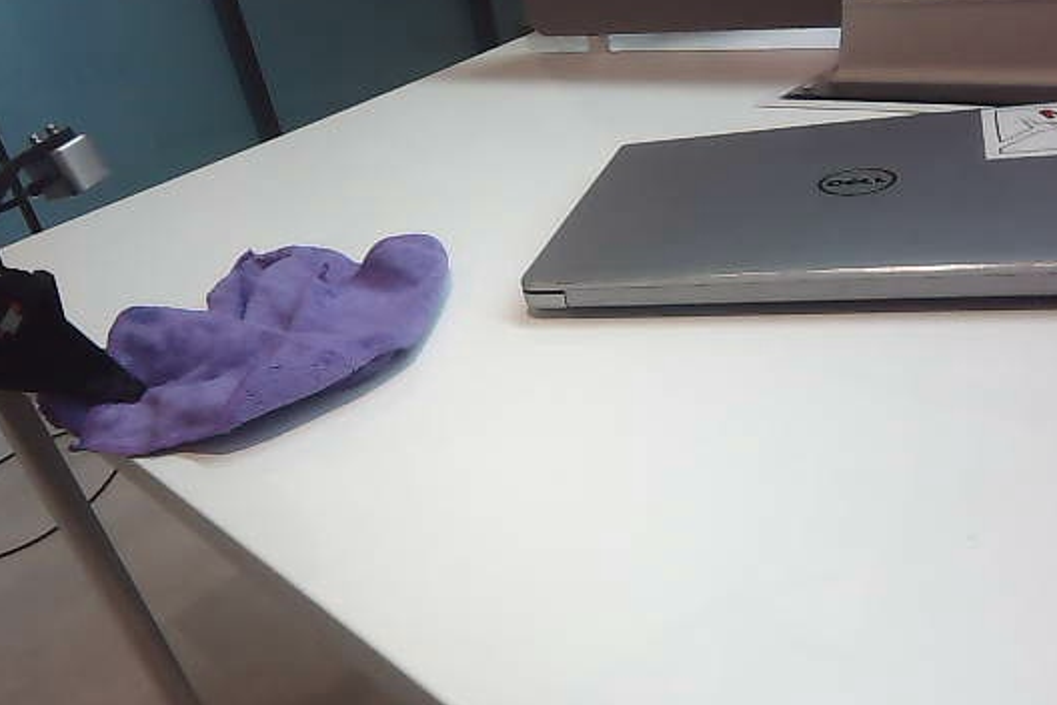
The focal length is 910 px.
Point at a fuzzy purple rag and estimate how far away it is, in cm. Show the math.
Location: (299, 319)
Edges: (55, 420), (442, 252)
Apparent span = √((442 - 55)² + (420 - 252)²) = 422 px
Real span ≈ 23.6 cm
Depth = focal length · real span / apparent span = 910 · 23.6 / 422 = 50.9 cm
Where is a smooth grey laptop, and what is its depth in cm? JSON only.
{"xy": [895, 209], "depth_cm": 46.3}
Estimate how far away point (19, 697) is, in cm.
142.3
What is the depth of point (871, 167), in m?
0.516
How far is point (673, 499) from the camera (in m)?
0.340
